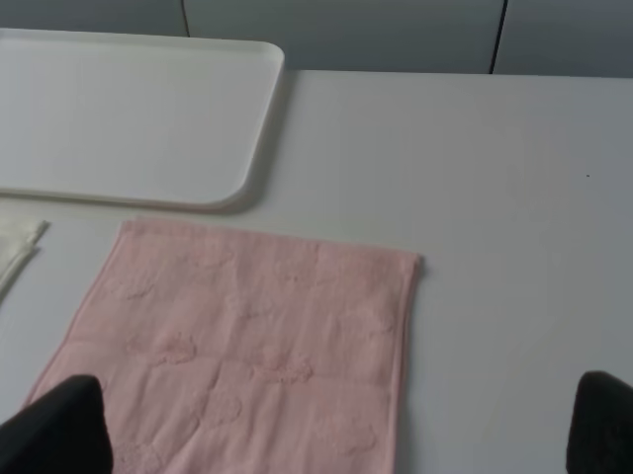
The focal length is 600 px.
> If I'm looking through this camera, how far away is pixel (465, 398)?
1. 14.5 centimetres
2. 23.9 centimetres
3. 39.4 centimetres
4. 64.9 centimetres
3.
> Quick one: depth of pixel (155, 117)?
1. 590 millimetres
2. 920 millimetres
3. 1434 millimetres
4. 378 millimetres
1.
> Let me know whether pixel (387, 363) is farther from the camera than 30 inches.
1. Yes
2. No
2.
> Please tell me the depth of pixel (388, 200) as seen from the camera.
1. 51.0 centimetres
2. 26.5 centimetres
1.
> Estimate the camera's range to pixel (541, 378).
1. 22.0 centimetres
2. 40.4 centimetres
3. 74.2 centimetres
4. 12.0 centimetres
2.
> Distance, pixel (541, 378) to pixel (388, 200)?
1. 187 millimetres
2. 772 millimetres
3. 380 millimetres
1.
